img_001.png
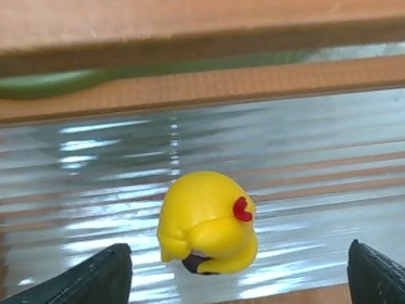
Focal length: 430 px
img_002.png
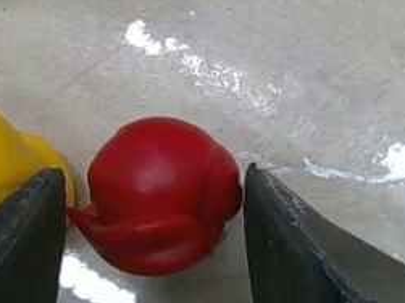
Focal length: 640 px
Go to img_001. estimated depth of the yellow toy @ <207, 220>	15 cm
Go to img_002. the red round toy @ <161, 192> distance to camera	13 cm
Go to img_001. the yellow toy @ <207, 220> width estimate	3 cm
